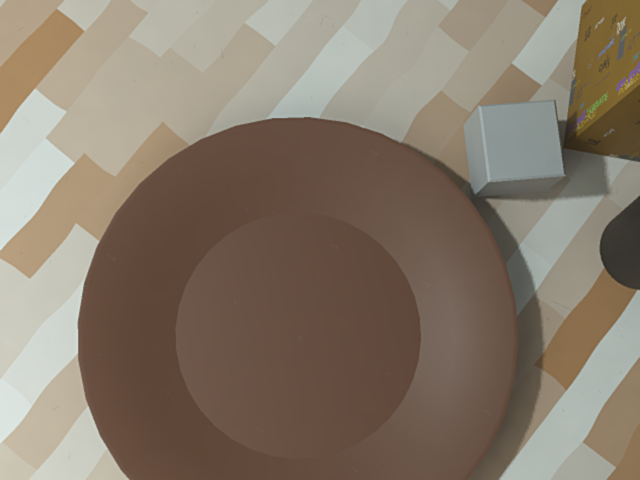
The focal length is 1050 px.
Prompt: Report the point-to-point distance between the spot at (436, 403) and the cube seen at (514, 148).
1) 6.0 inches 2) 3.7 inches
Response: 1

Prompt: I want to know how far the plate seen at (297, 314) is from the spot at (486, 437).
1) 9.2 inches 2) 17.0 inches 3) 5.0 inches 4) 2.7 inches
Response: 3

Prompt: Tell me the distance from the camera to the spot at (270, 406).
1) 23.6 inches 2) 11.6 inches 3) 16.6 inches 4) 8.1 inches
Response: 1

Prompt: Tell me how far into the scene the plate seen at (297, 314) sits, measured from the camera.
1) 24.0 inches 2) 35.6 inches
Response: 1

Prompt: Between the spot at (270, 406) and the spot at (476, 341), what's the distance?
1) 3.3 inches 2) 4.9 inches
Response: 2

Prompt: Range to the cube seen at (514, 148)?
1) 23.3 inches 2) 11.5 inches
Response: 1

Prompt: Can you tell how far the spot at (424, 179) is from the camera?
1) 46.1 inches 2) 169.8 inches 3) 24.0 inches 4) 88.4 inches
Response: 3

Prompt: What distance separates the spot at (198, 171) from the camera?
1) 38.7 inches 2) 23.8 inches
Response: 2

